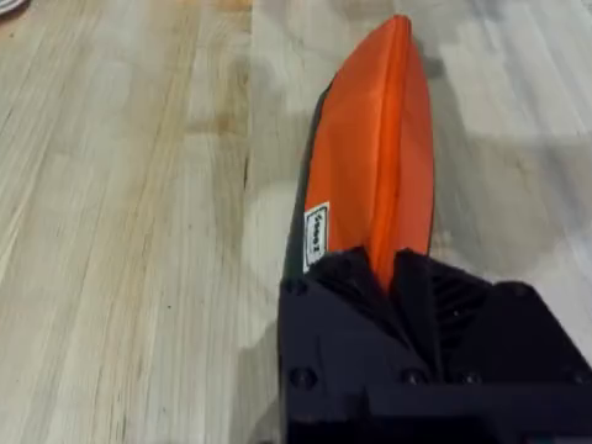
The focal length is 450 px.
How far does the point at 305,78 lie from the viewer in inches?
14.72

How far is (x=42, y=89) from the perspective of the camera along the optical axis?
32.8cm

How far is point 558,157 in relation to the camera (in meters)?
0.367

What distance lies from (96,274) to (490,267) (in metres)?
0.250

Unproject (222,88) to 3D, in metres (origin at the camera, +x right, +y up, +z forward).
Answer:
(-0.058, 0.106, 0.355)

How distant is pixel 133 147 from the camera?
12.28 inches

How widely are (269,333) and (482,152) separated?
0.734 feet

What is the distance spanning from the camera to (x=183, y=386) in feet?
0.773

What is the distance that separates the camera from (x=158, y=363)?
24.0 cm

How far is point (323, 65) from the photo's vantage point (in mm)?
385

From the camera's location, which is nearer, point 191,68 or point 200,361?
point 200,361

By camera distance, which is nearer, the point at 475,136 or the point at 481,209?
the point at 481,209

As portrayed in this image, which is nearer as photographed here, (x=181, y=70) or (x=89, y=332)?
(x=89, y=332)

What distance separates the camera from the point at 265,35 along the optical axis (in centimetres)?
39.6

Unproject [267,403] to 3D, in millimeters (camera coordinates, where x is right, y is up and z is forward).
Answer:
(-16, -97, 238)

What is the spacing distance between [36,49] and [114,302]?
0.230m

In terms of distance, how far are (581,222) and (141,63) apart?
13.95 inches

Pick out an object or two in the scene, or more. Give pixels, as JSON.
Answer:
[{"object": "small white label", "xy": [315, 237]}]
